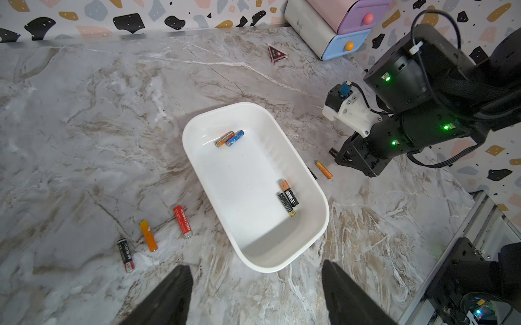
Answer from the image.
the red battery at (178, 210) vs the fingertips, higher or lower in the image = higher
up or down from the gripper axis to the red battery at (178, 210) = down
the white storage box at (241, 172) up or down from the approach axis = down
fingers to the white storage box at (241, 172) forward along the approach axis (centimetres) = 24.0
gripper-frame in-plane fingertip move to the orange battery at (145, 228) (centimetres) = 15.9 left, 9.9 down
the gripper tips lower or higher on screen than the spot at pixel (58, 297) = higher
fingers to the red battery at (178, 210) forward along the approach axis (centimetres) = 15.8
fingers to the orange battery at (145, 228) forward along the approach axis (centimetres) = 13.4
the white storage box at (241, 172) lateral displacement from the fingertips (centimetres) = 3.0 left
